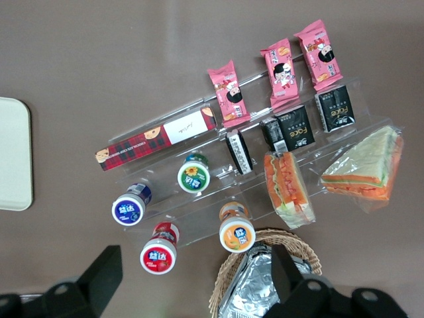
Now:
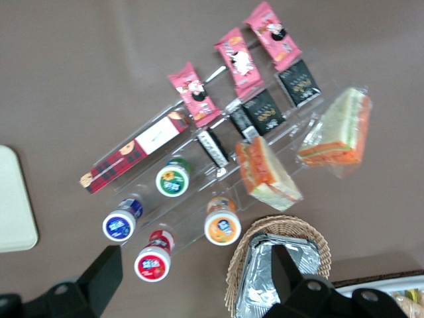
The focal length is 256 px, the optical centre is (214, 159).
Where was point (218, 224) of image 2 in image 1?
[235, 231]
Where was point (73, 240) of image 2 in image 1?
[68, 211]
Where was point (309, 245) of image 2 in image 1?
[304, 265]
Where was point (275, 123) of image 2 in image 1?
[305, 142]
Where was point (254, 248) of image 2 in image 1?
[252, 257]
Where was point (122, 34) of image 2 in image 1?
[168, 15]
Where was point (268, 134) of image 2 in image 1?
[295, 151]
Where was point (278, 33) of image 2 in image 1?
[326, 54]
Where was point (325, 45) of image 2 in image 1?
[364, 76]
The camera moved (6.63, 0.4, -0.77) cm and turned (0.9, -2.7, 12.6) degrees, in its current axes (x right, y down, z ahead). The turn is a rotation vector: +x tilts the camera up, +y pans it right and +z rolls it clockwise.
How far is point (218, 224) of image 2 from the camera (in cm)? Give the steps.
Same point in image 1: (235, 231)
Lens distortion: small
Corrected for the turn = (235, 231) rotated by (-0.9, 2.7, -12.6) degrees = (263, 228)
Disparity in x = 263 - 218 = 45 px
Pixels from centre = 263 - 214 = 49 px
Depth = (focal length * move right - pixels from centre * move ahead) / disparity = (256 * 6.63 - 49 * (-0.77)) / 45 = (1697.28 - (-37.73)) / 45 = 1735.01 / 45 = 38.6 cm
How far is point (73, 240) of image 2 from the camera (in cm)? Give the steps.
Same point in image 1: (68, 211)
Lens distortion: small
Corrected for the turn = (68, 211) rotated by (-0.9, 2.7, -12.6) degrees = (98, 243)
Disparity in x = 98 - 73 = 25 px
Pixels from centre = 98 - 214 = -116 px
Depth = (focal length * move right - pixels from centre * move ahead) / disparity = (256 * 6.63 - (-116) * (-0.77)) / 25 = (1697.28 - 89.32) / 25 = 1607.96 / 25 = 64.3 cm
